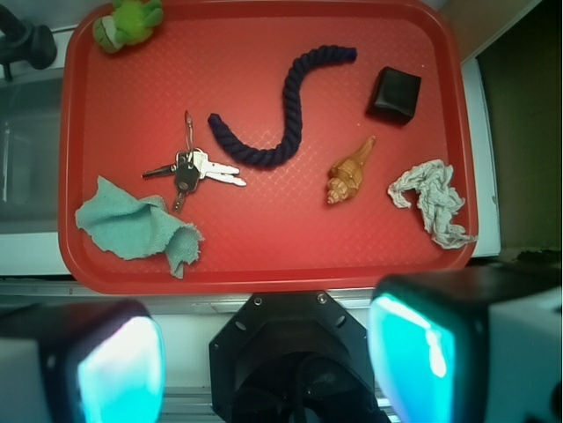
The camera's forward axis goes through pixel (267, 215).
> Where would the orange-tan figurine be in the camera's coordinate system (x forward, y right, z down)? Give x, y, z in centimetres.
[27.1, 7.7, -4.1]
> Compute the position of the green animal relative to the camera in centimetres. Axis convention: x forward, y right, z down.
[26.4, -13.5, -18.5]
